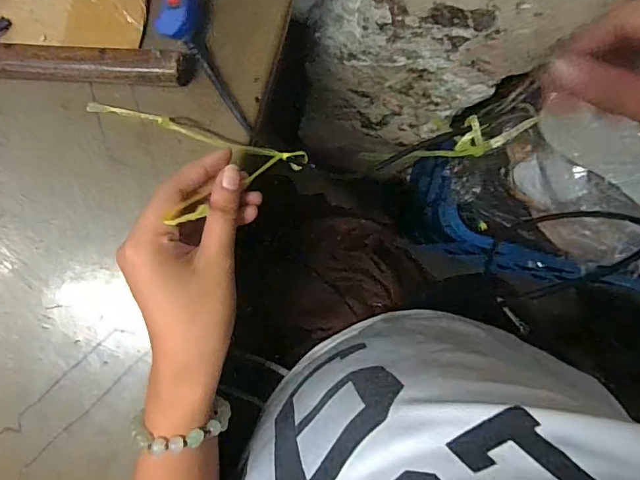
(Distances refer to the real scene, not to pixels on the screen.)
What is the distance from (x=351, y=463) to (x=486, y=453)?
5.6cm

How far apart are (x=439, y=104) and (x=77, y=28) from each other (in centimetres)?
38.3

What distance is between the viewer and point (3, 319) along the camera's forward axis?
293mm

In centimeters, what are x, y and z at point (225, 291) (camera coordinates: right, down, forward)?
(-5.4, 2.8, 24.7)

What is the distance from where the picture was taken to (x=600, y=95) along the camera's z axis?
225 millimetres

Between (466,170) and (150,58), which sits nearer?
(150,58)

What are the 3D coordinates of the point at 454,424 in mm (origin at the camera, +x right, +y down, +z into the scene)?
(51, 72, 192)

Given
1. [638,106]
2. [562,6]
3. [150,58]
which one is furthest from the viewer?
[562,6]

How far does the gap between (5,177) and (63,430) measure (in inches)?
7.19

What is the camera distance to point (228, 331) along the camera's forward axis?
251 millimetres

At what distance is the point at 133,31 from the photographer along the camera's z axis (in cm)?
29.9

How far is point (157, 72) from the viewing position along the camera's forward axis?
283 millimetres

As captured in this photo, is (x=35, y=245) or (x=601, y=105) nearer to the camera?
(x=601, y=105)

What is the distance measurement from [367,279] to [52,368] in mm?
277

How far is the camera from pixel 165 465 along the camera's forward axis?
10.03 inches

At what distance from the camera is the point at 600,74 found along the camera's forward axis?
22.3 cm

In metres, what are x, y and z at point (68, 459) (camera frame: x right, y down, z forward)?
(-0.171, 0.149, 0.294)

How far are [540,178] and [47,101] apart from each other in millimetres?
542

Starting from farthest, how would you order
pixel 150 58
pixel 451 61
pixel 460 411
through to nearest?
1. pixel 451 61
2. pixel 150 58
3. pixel 460 411

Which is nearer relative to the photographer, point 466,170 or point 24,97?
point 24,97

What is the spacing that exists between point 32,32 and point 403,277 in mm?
381

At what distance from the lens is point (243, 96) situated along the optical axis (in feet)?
1.006

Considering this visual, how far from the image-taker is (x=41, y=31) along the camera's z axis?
0.964 ft
